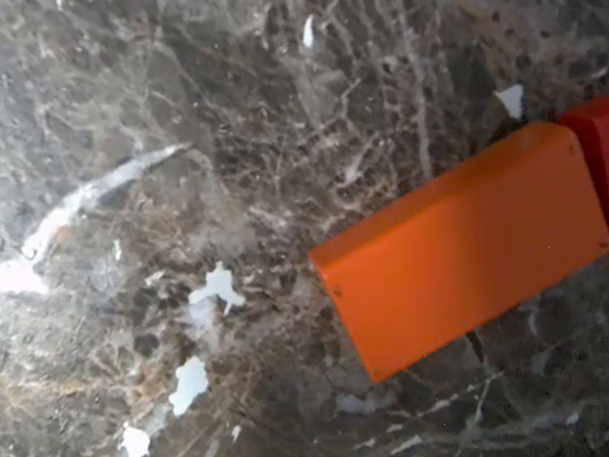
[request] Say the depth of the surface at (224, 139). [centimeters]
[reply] 12cm
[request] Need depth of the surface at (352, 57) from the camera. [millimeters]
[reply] 122mm
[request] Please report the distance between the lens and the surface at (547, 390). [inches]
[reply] 6in
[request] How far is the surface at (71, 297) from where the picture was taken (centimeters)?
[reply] 12cm
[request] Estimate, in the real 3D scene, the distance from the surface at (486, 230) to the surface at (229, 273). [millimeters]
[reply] 58mm
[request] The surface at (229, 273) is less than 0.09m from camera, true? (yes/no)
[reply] No
